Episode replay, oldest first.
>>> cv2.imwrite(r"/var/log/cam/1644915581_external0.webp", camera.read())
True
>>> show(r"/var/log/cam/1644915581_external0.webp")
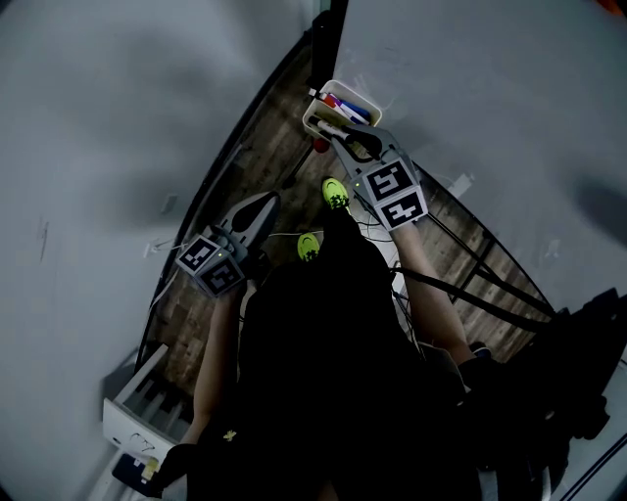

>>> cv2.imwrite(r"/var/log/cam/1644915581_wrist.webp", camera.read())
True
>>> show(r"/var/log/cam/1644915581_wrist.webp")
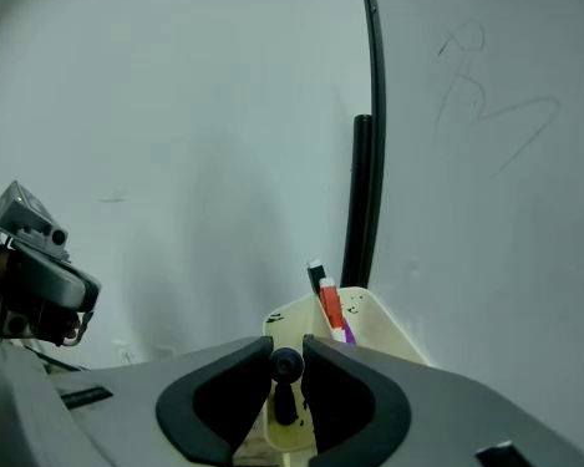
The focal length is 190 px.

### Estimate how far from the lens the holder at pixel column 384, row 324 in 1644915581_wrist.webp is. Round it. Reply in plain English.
The holder at pixel column 384, row 324 in 1644915581_wrist.webp sits about 5 inches away.

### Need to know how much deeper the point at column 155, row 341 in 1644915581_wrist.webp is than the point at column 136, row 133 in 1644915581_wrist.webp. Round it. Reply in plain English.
Roughly 7 inches farther from the camera.

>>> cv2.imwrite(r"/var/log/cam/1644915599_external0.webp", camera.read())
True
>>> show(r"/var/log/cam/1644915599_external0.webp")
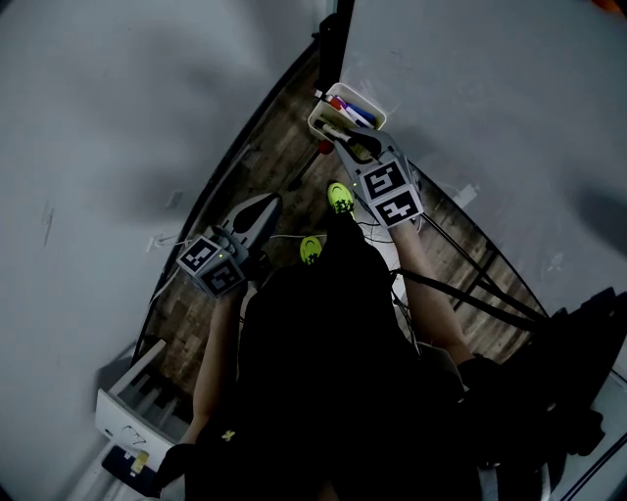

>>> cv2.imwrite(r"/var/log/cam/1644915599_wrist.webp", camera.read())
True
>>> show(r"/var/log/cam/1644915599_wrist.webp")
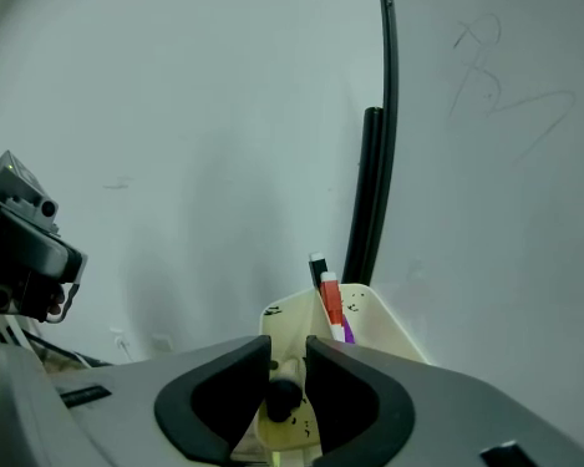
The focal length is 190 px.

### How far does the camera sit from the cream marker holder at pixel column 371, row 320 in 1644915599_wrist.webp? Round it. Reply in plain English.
6 inches.

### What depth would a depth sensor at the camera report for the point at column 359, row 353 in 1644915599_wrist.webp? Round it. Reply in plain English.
It's roughly 3 inches from the lens.

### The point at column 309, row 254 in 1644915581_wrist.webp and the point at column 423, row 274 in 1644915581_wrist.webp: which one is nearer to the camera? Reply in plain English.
The point at column 423, row 274 in 1644915581_wrist.webp is nearer.

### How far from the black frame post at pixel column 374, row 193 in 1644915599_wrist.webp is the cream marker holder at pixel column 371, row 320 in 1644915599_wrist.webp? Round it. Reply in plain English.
That's roughly 5 inches.

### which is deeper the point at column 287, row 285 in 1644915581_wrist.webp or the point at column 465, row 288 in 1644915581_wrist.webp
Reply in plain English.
Farther: the point at column 287, row 285 in 1644915581_wrist.webp

